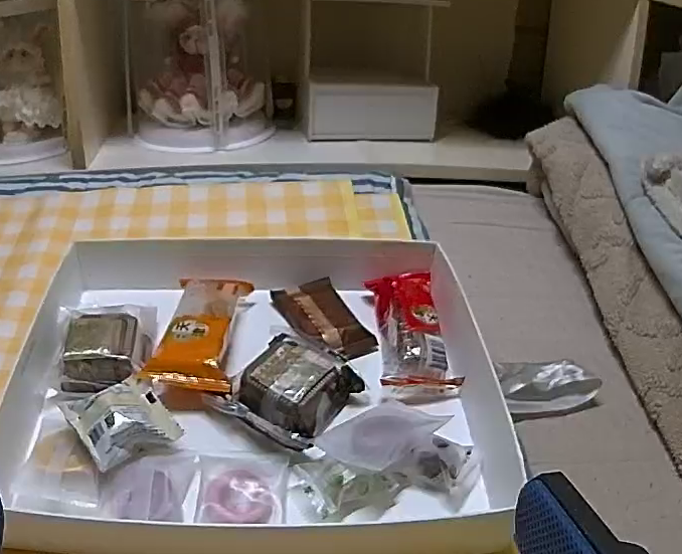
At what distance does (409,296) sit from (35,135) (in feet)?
1.71

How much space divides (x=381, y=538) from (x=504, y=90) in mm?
801

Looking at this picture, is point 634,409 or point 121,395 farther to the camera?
point 634,409

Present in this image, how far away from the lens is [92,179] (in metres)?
0.64

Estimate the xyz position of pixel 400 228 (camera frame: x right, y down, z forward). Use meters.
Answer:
(0.059, -0.047, 0.608)

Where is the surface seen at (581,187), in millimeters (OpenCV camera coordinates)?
(249, -92, 601)

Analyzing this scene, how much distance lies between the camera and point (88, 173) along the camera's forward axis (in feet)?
2.16

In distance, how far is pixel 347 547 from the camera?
30.4 centimetres

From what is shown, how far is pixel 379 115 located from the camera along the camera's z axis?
0.78 m

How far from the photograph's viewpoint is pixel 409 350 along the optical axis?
0.44m

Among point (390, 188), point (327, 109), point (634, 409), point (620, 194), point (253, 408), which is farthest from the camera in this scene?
point (327, 109)

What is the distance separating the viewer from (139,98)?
74.4 centimetres

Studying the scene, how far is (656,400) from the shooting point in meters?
0.45

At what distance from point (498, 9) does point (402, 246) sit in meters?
0.55

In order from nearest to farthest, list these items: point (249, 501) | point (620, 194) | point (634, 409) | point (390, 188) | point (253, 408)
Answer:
point (249, 501), point (253, 408), point (634, 409), point (620, 194), point (390, 188)

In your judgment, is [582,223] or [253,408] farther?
[582,223]

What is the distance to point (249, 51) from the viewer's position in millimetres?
729

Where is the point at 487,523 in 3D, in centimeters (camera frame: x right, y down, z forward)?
(8.1, 13.0, 30.8)

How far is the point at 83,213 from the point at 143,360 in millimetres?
233

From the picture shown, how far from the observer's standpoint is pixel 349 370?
41.6 cm

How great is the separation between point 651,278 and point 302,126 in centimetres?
48.7

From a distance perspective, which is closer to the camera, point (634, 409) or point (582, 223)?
point (634, 409)

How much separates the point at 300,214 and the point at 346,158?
0.16 meters
